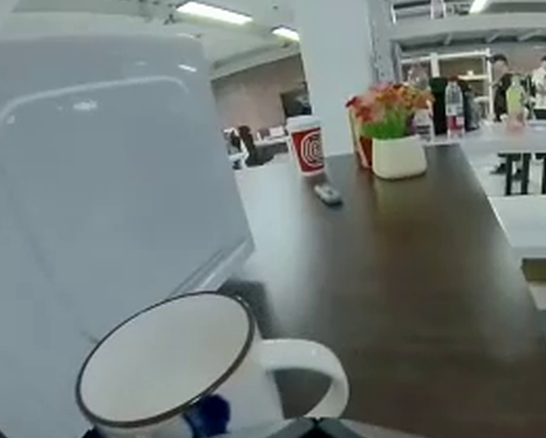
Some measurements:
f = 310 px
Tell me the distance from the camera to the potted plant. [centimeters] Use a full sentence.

The potted plant sits 57.0cm from the camera.

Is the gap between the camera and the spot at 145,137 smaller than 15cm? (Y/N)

N

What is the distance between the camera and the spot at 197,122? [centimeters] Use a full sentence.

The depth of the spot at 197,122 is 30.1cm.

